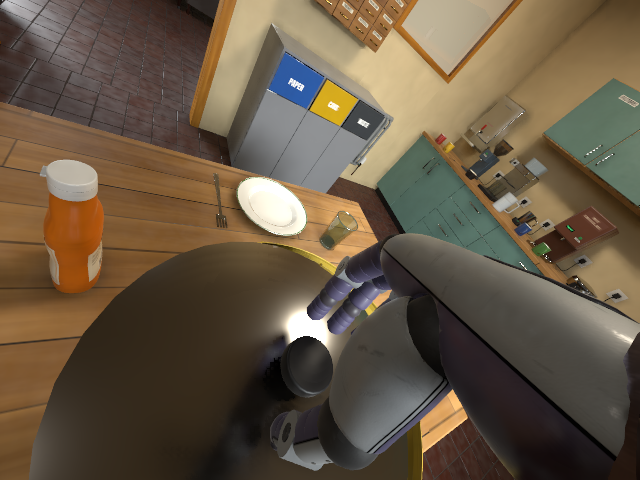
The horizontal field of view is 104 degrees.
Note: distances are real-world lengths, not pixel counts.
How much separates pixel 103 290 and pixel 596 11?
12.972 ft

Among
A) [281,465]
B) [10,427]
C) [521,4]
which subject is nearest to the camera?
[281,465]

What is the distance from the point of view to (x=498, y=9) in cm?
206.4

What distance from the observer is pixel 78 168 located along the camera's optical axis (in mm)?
273

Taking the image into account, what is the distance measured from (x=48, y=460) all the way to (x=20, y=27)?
277.5 centimetres

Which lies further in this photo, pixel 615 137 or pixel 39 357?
pixel 615 137

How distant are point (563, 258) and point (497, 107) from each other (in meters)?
1.662

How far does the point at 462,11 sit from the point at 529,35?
3.640 m

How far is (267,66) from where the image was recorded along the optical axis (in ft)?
5.266

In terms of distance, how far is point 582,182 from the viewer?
2.190m

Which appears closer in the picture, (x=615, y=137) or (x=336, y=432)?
(x=336, y=432)

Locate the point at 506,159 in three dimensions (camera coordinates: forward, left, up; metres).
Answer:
(2.654, -1.969, 0.850)

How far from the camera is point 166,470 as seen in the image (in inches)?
5.01

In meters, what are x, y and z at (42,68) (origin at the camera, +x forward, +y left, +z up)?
(1.526, 1.684, 1.041)

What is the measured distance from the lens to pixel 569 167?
89.16 inches

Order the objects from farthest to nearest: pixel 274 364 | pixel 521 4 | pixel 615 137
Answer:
pixel 521 4, pixel 615 137, pixel 274 364

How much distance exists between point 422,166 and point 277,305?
2913 millimetres

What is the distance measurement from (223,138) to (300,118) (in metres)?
0.760

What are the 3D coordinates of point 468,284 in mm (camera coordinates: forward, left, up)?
(69, -41, -12)

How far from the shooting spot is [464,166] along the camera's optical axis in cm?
284.8

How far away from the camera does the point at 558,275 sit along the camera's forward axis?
199.3 centimetres

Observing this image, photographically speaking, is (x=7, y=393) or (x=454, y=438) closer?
(x=7, y=393)

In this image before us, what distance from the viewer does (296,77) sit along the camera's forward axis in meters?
1.574
